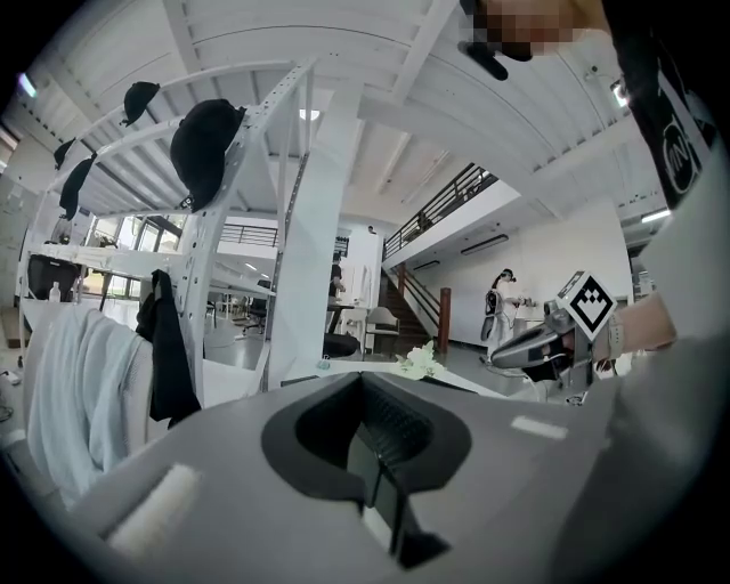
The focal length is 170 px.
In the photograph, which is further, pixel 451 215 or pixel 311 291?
pixel 451 215

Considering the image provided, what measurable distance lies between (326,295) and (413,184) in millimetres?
6285

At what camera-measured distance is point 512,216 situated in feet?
7.919

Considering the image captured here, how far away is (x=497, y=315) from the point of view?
2508 mm

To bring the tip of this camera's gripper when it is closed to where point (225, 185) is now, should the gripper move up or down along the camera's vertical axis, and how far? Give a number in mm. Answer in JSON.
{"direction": "up", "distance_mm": 249}

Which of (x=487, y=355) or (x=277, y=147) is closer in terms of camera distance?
(x=277, y=147)

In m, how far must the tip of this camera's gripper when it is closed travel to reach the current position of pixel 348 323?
2.739

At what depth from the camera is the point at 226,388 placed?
508 mm

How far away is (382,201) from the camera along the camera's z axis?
6.003 meters

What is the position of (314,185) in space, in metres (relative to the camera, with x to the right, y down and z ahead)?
(-0.230, -0.507, 0.747)

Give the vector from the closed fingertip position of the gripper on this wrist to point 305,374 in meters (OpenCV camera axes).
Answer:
(-0.183, 0.212, 0.377)

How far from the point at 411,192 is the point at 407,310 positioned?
172.81 inches

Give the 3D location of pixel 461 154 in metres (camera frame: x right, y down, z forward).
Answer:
(1.014, -1.373, 1.337)

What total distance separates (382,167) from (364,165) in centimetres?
62.5

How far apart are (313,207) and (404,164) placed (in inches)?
230.50

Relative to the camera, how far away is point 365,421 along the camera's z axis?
0.315 feet

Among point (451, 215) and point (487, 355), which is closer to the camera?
point (487, 355)

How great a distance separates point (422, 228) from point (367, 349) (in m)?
3.698

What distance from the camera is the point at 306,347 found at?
0.676 metres

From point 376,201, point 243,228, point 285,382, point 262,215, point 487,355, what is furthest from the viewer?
point 376,201

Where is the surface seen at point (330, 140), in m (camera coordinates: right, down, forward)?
(-0.179, -0.849, 0.793)

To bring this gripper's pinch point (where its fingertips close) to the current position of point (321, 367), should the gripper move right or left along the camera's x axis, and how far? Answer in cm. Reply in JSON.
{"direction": "left", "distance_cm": 15.0}

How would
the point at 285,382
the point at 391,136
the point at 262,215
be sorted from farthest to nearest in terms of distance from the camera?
the point at 391,136, the point at 262,215, the point at 285,382

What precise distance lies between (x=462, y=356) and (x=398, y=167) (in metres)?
5.811

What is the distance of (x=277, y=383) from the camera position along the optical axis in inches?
24.91

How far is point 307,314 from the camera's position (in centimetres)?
69.0

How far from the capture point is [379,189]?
5.670 m
